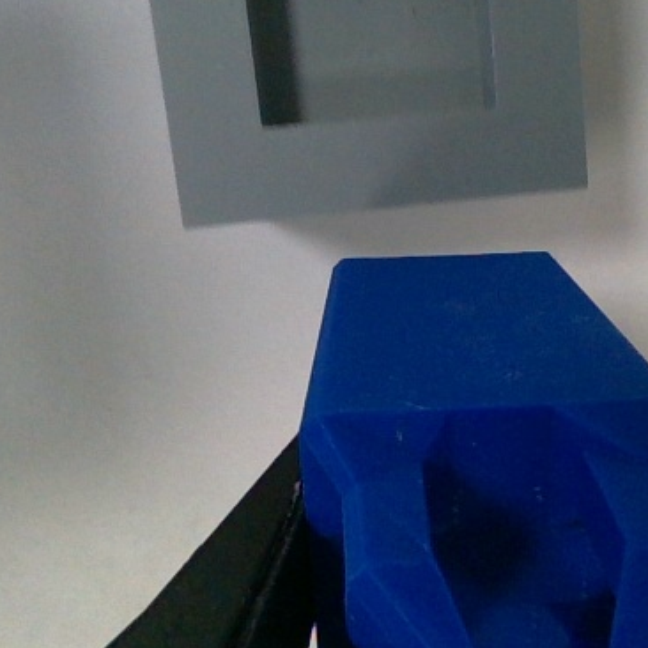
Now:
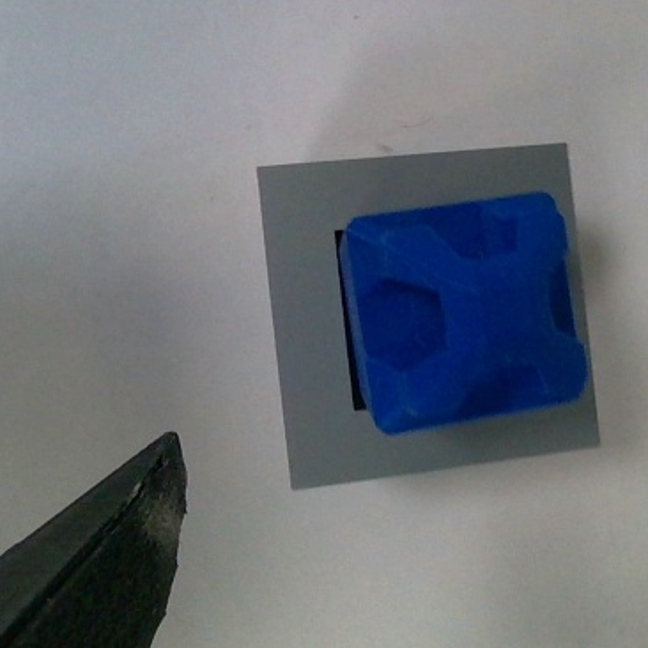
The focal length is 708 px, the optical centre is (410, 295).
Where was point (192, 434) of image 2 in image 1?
[108, 198]
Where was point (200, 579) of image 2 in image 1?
[127, 363]
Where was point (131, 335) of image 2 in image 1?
[29, 75]
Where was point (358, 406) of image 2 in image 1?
[267, 122]
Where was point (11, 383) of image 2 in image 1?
out of view
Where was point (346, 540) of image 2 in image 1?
[292, 327]
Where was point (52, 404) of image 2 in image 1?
out of view
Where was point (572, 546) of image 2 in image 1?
hidden
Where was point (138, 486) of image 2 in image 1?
on the gripper
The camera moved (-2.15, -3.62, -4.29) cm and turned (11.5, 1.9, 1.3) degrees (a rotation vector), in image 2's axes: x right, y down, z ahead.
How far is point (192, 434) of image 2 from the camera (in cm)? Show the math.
Same point in image 1: (108, 198)
Lens distortion: small
Corrected for the turn = (108, 198) rotated by (-11.5, -1.9, -1.3) degrees = (81, 348)
Shift in x = 81 - 192 = -111 px
Pixels from centre = 81 - 410 = -329 px
Depth = (focal length * move right - pixels from centre * move ahead) / shift = (708 * (-2.15) - (-329) * (-4.29)) / (-111) = (-1522.2 - 1411.41) / (-111) = -2933.61 / (-111) = 26.4 cm
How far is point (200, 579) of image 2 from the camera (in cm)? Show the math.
Same point in image 1: (127, 363)
Lens distortion: small
Corrected for the turn = (127, 363) rotated by (-11.5, -1.9, -1.3) degrees = (90, 521)
Shift in x = 90 - 200 = -110 px
Pixels from centre = 90 - 410 = -320 px
Depth = (focal length * move right - pixels from centre * move ahead) / shift = (708 * (-2.15) - (-320) * (-4.29)) / (-110) = (-1522.2 - 1372.8) / (-110) = -2895 / (-110) = 26.3 cm
